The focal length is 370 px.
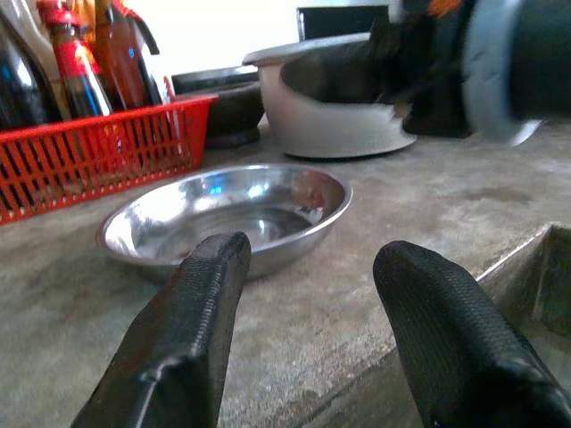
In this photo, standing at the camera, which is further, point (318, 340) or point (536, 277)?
point (536, 277)

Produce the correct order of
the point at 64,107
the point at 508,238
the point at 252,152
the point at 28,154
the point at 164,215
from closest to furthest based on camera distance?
1. the point at 508,238
2. the point at 164,215
3. the point at 28,154
4. the point at 64,107
5. the point at 252,152

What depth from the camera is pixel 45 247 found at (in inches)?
11.27

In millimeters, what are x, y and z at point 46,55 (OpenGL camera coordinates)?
(-260, 169, -391)

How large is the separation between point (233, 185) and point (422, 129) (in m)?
0.172

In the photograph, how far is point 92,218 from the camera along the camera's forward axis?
1.097ft

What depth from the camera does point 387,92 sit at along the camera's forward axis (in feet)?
0.564

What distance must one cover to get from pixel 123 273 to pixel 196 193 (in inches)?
3.51

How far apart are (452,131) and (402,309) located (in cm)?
10.2

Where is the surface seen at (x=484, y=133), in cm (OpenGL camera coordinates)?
(7.9, 3.1, -14.3)

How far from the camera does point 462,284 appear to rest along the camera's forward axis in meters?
0.069

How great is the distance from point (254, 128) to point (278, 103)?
0.188 metres

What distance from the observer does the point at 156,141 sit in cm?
40.6

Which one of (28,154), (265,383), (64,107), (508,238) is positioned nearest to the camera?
(265,383)

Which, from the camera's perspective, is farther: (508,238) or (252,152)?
(252,152)

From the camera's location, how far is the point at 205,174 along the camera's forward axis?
30.3 centimetres

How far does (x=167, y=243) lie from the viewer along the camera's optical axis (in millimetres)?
259

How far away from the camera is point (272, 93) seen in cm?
40.5

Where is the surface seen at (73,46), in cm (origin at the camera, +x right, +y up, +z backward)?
(-21.7, 16.8, -36.7)

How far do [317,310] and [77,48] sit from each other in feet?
1.209

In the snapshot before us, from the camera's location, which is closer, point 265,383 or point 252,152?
point 265,383

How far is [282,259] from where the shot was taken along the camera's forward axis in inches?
7.75

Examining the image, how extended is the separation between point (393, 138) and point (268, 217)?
0.648 feet
